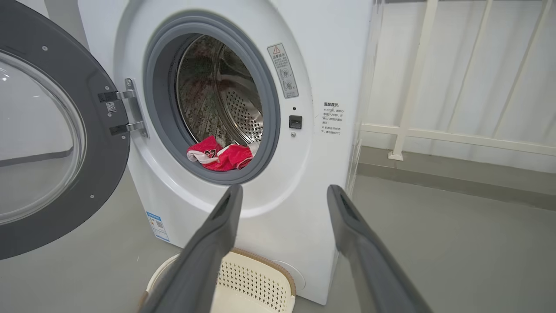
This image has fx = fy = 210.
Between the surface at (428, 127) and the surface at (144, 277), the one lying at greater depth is the surface at (428, 127).
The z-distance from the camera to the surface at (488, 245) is 623 millimetres.
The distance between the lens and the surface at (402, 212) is 784 millimetres.
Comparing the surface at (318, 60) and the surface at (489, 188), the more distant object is the surface at (489, 188).
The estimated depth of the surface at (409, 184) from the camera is 951 millimetres.
